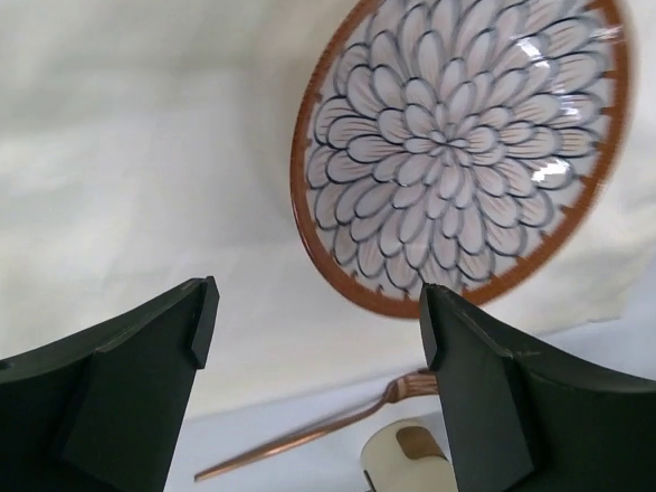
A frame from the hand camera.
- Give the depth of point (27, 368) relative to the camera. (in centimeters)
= 7.6
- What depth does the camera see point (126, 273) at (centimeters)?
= 23.1
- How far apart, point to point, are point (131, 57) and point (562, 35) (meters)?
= 0.221
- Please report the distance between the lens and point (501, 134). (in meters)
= 0.264
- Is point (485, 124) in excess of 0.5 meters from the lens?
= no
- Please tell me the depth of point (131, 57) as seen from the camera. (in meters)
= 0.185
